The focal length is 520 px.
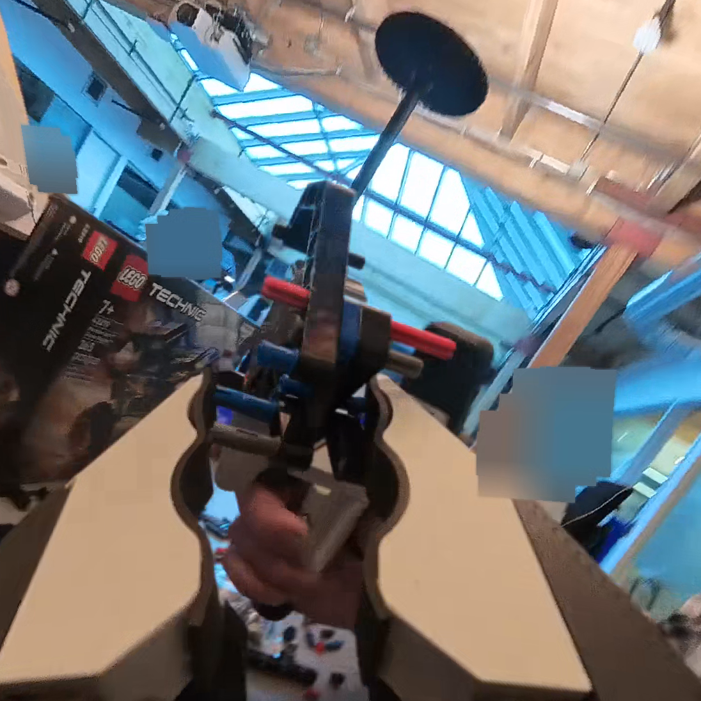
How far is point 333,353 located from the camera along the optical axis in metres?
0.112

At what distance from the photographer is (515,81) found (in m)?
3.950

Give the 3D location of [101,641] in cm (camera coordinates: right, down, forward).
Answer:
(-3.2, 3.8, 5.8)

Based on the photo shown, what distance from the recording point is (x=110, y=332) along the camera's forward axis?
35.3 centimetres

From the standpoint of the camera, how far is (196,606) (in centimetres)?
6.5

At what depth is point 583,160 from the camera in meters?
4.432

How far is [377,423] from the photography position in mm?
117

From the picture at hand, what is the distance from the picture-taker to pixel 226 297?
355.1cm

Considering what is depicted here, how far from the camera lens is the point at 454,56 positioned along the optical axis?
1.742 m

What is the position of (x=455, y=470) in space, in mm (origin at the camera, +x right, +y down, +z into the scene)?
(19, 24, 97)

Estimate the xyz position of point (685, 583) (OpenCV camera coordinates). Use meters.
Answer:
(2.232, 1.606, 3.523)

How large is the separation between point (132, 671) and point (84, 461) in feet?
1.282

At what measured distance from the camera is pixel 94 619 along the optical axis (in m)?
0.061
